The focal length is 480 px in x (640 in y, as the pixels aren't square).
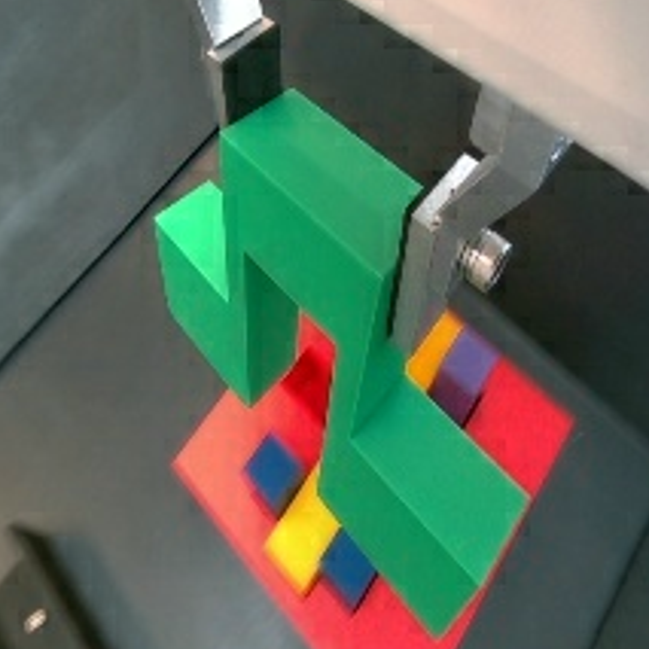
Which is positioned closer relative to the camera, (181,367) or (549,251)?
(549,251)

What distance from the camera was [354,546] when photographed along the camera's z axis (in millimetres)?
305

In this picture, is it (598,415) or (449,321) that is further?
(598,415)

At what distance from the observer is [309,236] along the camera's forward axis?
134mm

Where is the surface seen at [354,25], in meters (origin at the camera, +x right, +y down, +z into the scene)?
(0.028, -0.212, 0.455)

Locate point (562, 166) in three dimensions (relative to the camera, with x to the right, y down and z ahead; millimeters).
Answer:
(183, -92, 376)

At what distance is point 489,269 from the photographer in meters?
0.109

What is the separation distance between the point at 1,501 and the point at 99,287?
18.5 cm

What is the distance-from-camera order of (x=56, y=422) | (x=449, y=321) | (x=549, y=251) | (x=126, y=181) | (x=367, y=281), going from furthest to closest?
(x=126, y=181) > (x=56, y=422) > (x=549, y=251) > (x=449, y=321) > (x=367, y=281)

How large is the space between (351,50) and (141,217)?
0.270 meters

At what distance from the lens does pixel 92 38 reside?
0.502 m

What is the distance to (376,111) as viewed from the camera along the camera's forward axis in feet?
1.604

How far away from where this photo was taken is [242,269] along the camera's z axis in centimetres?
16.8

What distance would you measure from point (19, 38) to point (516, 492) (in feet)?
1.805

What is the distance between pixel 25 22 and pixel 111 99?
9.3cm

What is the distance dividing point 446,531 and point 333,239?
7.8 cm

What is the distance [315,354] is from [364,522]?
24.5 cm

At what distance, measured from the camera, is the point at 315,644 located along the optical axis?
1.100ft

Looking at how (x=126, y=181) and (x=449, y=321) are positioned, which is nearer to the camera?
(x=449, y=321)

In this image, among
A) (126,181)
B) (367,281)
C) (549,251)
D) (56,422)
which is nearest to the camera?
(367,281)

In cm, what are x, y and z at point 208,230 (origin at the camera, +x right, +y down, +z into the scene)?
(-5.0, -3.1, 20.6)

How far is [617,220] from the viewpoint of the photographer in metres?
0.365

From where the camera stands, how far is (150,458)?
1.452ft
